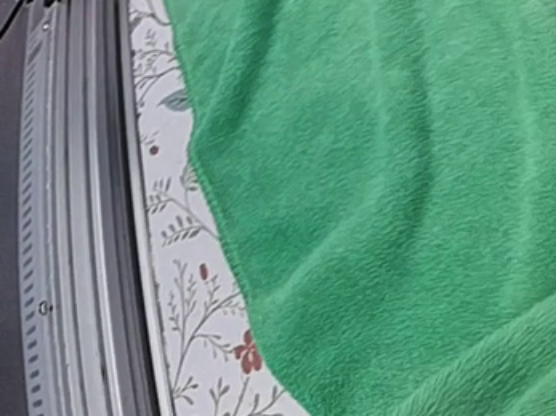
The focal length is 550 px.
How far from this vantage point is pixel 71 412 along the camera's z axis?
0.32 meters

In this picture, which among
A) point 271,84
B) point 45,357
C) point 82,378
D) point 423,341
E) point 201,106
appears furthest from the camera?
point 45,357

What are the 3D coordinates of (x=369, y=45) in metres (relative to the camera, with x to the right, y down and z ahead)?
(0.038, -0.068, 0.219)

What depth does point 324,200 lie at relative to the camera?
8.64 inches

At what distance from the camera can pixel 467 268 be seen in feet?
0.57

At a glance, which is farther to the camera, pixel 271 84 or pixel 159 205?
pixel 159 205

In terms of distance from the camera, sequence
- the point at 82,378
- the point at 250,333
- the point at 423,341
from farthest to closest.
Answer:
the point at 82,378
the point at 250,333
the point at 423,341

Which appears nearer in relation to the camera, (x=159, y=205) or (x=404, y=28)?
(x=404, y=28)

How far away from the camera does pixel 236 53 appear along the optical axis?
26.5cm

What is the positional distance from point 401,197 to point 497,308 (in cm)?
5.3

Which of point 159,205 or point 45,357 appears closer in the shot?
point 159,205

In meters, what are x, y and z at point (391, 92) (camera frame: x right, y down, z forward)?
(0.044, -0.045, 0.204)

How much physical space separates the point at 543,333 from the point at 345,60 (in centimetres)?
14.7

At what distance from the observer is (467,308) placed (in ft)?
0.56

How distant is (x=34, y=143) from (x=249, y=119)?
26.2 centimetres

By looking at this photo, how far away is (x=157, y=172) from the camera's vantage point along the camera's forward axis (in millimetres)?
302

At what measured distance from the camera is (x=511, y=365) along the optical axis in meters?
0.12

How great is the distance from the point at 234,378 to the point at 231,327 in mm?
23

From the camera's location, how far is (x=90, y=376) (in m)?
0.31

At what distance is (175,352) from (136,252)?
0.260ft

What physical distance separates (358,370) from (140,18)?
0.935 feet

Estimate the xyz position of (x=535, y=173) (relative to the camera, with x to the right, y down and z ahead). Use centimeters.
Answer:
(8.3, -1.1, 16.3)

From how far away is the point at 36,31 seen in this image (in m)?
0.50
